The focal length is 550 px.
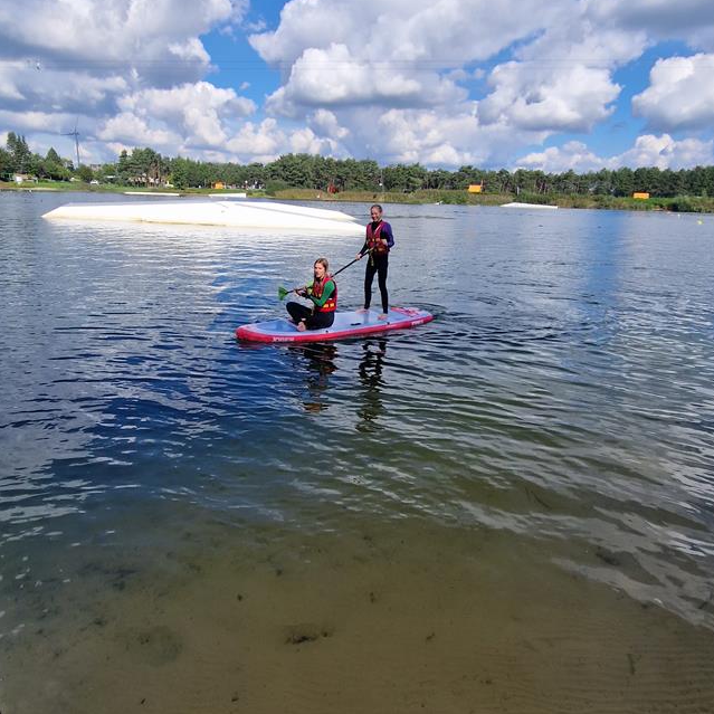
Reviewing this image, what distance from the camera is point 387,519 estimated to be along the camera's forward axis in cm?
565

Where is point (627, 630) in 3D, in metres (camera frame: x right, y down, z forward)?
(2.14, 2.16, 4.37)

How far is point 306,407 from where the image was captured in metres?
8.49

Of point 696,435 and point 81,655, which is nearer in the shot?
point 81,655

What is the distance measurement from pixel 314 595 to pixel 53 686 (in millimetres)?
1909

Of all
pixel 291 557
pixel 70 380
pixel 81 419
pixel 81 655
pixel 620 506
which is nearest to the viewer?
pixel 81 655

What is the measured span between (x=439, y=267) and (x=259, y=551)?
2240 centimetres

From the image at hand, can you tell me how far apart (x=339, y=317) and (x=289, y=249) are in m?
18.7

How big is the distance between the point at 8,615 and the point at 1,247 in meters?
27.1

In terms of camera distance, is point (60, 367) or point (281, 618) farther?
point (60, 367)

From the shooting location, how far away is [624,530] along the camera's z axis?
5690 millimetres

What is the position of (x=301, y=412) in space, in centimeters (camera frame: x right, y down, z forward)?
(-84, 84, 824)

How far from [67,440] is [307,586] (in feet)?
13.8

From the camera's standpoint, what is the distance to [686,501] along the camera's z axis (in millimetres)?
6276

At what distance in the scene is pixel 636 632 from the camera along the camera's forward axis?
4.35 metres

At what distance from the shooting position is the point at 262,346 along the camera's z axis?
1166 centimetres

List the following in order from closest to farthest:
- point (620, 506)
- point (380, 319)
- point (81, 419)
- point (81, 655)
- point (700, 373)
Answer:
point (81, 655) → point (620, 506) → point (81, 419) → point (700, 373) → point (380, 319)

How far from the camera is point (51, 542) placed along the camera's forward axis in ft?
16.7

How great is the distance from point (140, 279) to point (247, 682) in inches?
692

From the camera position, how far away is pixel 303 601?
14.7 ft

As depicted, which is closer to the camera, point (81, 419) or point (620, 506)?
point (620, 506)

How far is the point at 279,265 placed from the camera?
24640 millimetres

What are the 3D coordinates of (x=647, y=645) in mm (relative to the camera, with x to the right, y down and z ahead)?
(2222, 2204, 4232)
